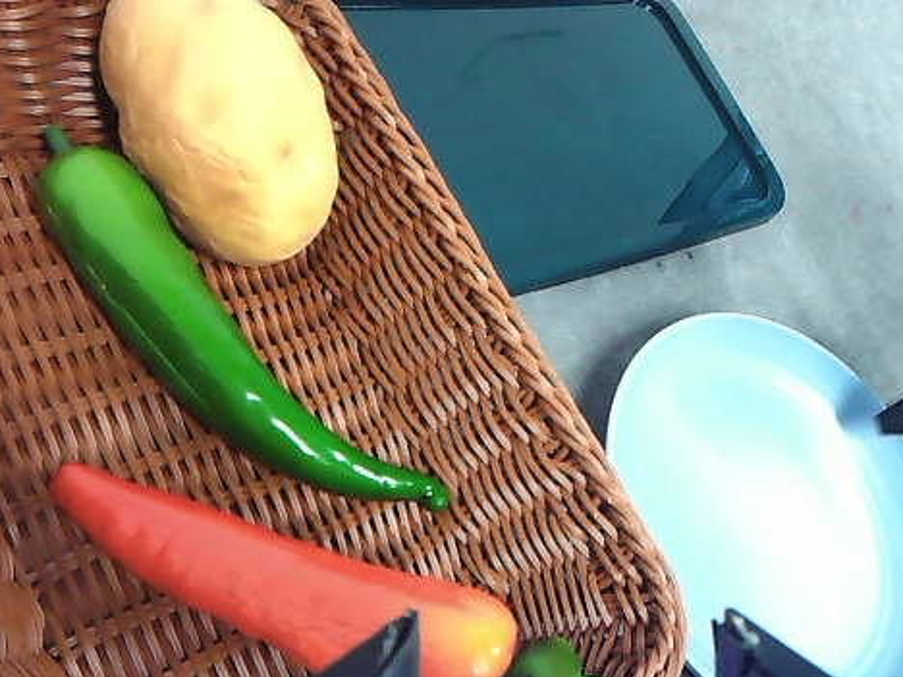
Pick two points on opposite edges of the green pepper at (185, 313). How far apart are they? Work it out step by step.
Physical span ≈ 14.1 cm
Opposite edges: (45, 170), (363, 496)
Span in pixels = √((363 - 45)² + (496 - 170)²) = 455 px
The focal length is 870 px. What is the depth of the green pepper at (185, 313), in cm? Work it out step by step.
Distance from the camera = focal length × physical span / span in pixels = 870 × 14.1 / 455 = 27.0 cm
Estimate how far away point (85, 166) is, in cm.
27.5
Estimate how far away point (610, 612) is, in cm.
29.8
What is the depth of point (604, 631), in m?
0.299
